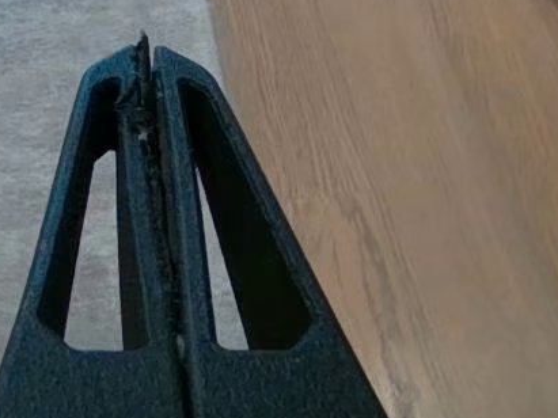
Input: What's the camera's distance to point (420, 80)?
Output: Roughly 108.9 cm.
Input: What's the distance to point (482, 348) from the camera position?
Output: Roughly 91.5 cm.
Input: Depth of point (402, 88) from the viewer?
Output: Roughly 107.8 cm.
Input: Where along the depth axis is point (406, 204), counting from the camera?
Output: Roughly 99.3 cm.
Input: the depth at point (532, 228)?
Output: Roughly 99.4 cm.
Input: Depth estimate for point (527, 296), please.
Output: Roughly 94.9 cm.
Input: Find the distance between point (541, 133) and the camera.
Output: Roughly 106.1 cm.
